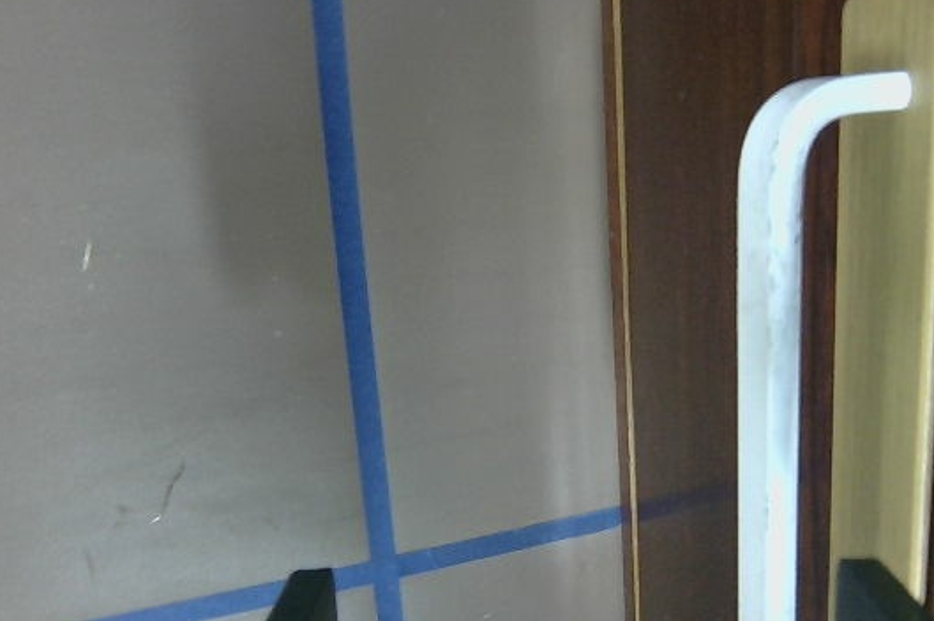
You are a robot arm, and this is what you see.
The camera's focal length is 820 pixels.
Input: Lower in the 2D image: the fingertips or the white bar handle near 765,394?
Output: the fingertips
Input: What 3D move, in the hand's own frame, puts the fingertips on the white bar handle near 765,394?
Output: right: 4.0 cm, up: 3.3 cm, forward: 1.9 cm
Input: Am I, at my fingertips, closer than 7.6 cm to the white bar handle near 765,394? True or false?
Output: true
